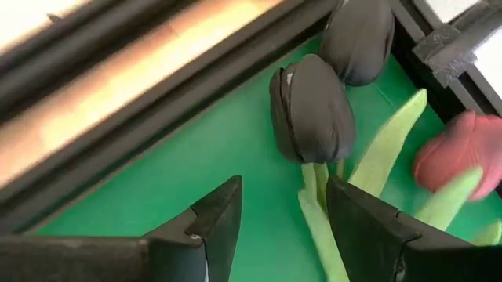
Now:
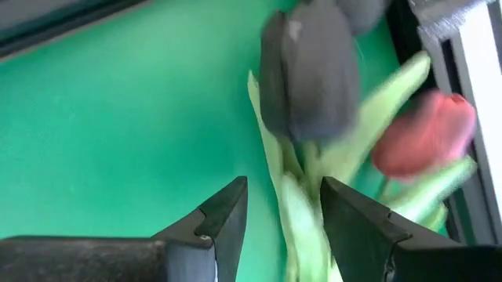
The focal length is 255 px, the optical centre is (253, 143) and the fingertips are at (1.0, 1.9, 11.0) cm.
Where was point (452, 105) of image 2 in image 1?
[487, 122]
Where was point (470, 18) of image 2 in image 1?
[480, 52]
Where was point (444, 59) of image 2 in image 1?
[467, 91]
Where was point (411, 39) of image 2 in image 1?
[432, 82]
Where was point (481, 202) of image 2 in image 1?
out of view
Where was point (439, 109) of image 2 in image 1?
[472, 127]
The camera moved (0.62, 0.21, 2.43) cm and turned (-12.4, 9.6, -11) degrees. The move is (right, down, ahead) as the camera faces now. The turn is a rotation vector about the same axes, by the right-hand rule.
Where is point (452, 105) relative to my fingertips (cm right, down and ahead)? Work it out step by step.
Same point in image 1: (487, 122)
Lens distortion: small
With the camera's turn undone = (487, 122) rotated by (12.4, -9.6, 11) degrees = (427, 109)
Parallax in x = 427 - 452 = -25 px
Pixels from centre = 427 - 253 = 174 px
Depth = (focal length * move right - pixels from centre * move ahead) / parallax = (255 * 0.62 - 174 * 2.43) / (-25) = (158.1 - 422.82) / (-25) = -264.72 / (-25) = 10.6 cm
Right of the camera = (x - centre x) * depth / focal length = (452 - 253) * 10.6 / 255 = 8.3 cm
Down from the camera = (y - centre y) * depth / focal length = (105 - 143) * 10.6 / 255 = -1.6 cm
Offset = (right, down, depth) - fingertips = (8.3, -1.6, 10.6) - (1.0, 1.9, 11.0) = (7.3, -3.5, -0.4) cm
Would closing now pinch that exact spot? no
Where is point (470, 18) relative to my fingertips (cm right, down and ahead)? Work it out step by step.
Same point in image 1: (480, 52)
Lens distortion: small
With the camera's turn undone = (480, 52) rotated by (12.4, -9.6, 11) degrees = (444, 42)
Parallax in x = 444 - 470 = -26 px
Pixels from centre = 444 - 253 = 191 px
Depth = (focal length * move right - pixels from centre * move ahead) / parallax = (255 * 0.62 - 191 * 2.43) / (-26) = (158.1 - 464.13) / (-26) = -306.03 / (-26) = 11.8 cm
Right of the camera: about 10.2 cm
Down from the camera: about -5.9 cm
Offset = (right, down, depth) - fingertips = (10.2, -5.9, 11.8) - (1.0, 1.9, 11.0) = (9.2, -7.8, 0.8) cm
Would closing now pinch that exact spot? no
